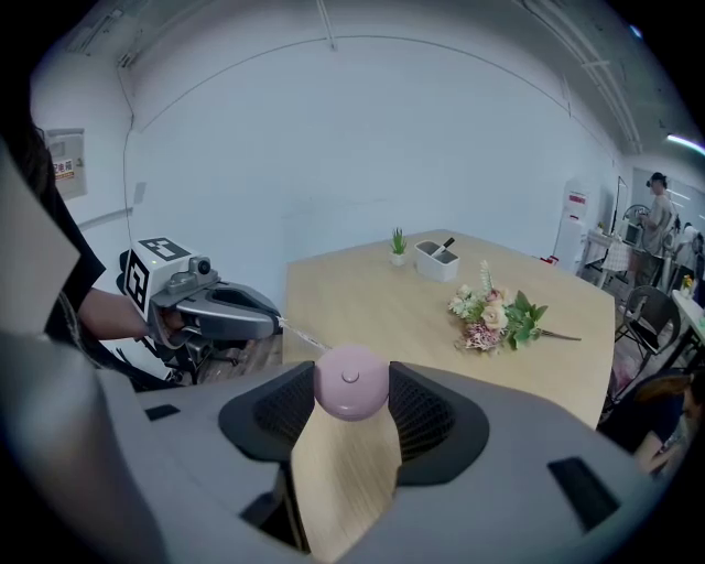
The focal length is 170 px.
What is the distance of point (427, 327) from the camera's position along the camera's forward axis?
12.83 inches

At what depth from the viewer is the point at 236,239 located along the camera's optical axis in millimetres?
1003

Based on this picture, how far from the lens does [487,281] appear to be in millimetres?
250

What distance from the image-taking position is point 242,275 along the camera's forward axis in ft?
3.701

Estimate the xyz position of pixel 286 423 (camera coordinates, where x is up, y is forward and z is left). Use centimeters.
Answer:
(-7.8, 7.1, 3.5)

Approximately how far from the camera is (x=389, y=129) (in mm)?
773

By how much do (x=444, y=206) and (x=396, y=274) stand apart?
2.747ft

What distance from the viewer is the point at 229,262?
1072 millimetres

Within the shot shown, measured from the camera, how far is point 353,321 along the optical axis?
379mm

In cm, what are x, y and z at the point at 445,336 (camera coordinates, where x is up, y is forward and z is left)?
(-11.0, 29.6, -18.6)

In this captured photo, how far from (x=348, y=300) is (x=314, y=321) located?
0.112 metres

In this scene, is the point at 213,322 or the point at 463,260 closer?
the point at 213,322

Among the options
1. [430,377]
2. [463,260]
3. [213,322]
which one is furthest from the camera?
[463,260]

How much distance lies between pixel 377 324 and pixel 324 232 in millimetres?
824

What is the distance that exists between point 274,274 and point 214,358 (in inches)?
36.73

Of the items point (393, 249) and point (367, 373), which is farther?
point (393, 249)

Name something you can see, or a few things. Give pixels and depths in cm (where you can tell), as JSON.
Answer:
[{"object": "thin pale tape", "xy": [301, 334]}, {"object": "round pink tape measure", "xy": [350, 382], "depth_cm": 10.4}]

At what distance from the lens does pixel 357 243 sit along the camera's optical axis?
1088 millimetres
